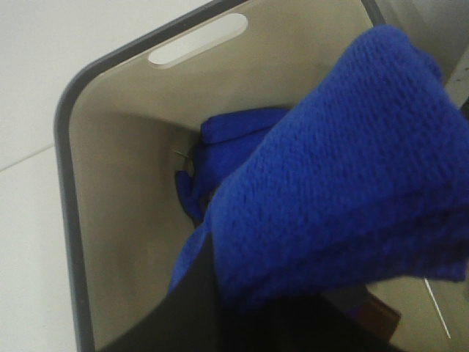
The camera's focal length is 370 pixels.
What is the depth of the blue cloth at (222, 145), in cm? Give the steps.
Actual span ≈ 13.7 cm
Opposite edges: (179, 200), (251, 110)
Span in the image = √((251 - 179)² + (200 - 110)²) = 115 px
Depth = focal length · actual span / span in the image = 370 · 13.7 / 115 = 44.1 cm
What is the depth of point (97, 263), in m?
0.284
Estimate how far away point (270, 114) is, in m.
0.416
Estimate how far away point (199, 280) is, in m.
0.087
